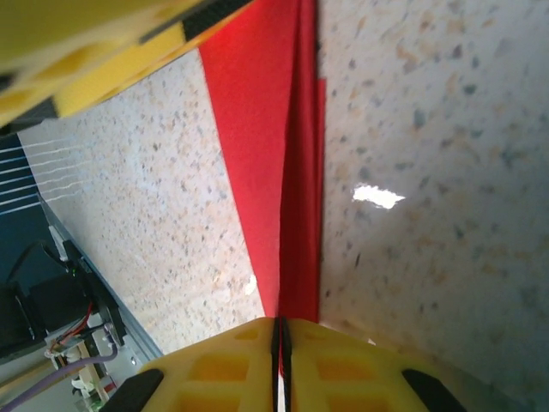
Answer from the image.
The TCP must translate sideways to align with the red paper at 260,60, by 0.005 meters left.
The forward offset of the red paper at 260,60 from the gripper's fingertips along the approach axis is 0.017 meters.
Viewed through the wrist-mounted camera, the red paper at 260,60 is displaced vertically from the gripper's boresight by 0.069 meters up.
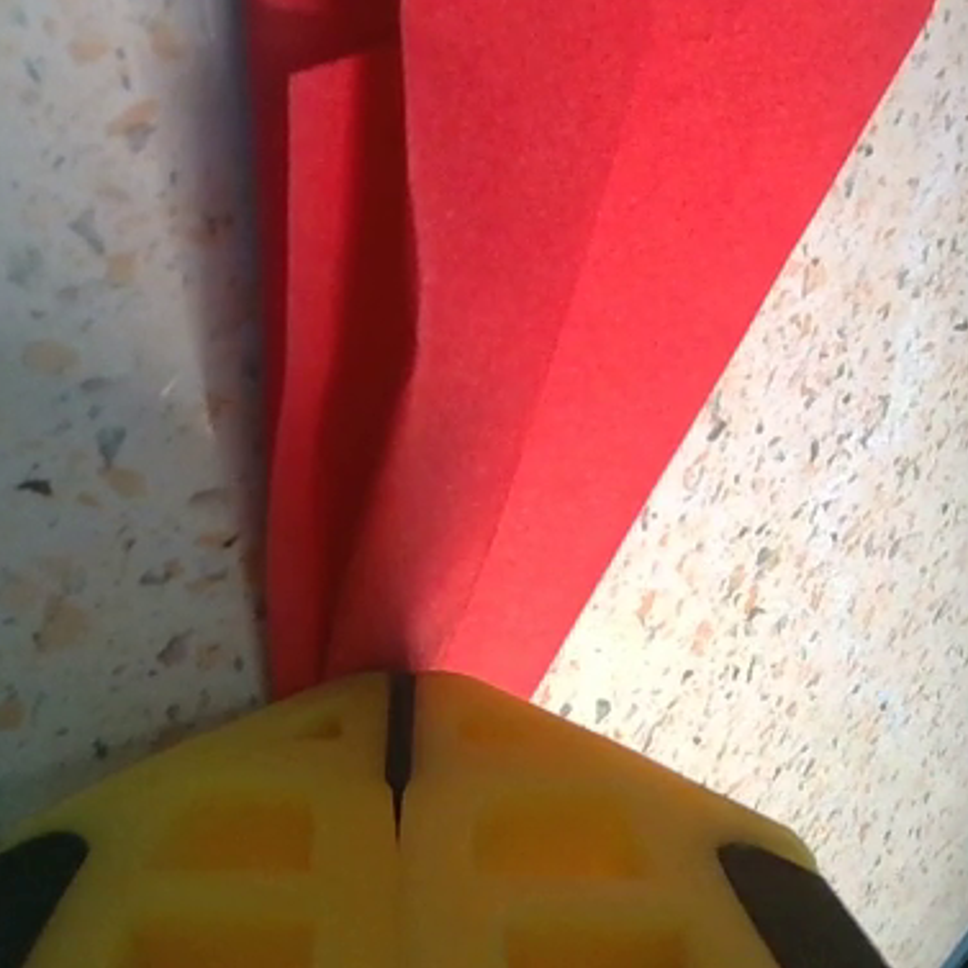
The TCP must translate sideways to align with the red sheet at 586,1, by 0.015 meters right.
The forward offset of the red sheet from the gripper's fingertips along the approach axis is 0.020 meters.
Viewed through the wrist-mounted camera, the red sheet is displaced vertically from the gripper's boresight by 0.062 meters up.
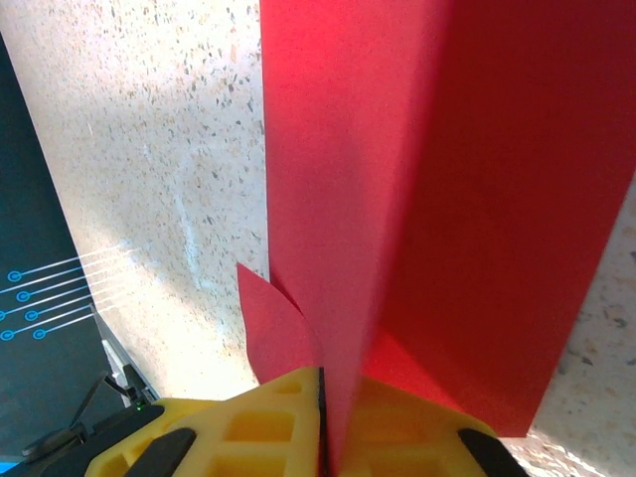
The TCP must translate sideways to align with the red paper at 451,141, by 0.022 meters right.
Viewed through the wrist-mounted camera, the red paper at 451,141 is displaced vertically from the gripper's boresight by 0.058 meters up.
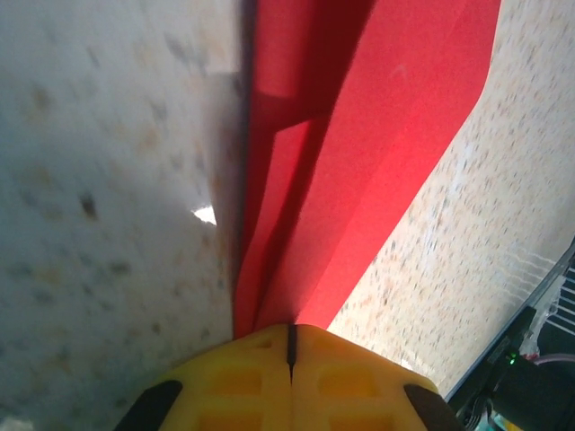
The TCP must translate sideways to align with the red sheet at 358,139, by 0.013 meters right.
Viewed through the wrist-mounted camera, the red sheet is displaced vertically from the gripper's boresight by 0.054 meters up.
